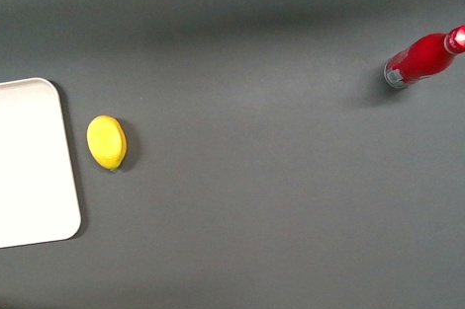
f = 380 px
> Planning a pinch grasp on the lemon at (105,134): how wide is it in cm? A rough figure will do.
6
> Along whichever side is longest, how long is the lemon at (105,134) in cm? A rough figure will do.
8
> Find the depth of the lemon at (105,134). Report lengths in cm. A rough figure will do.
59
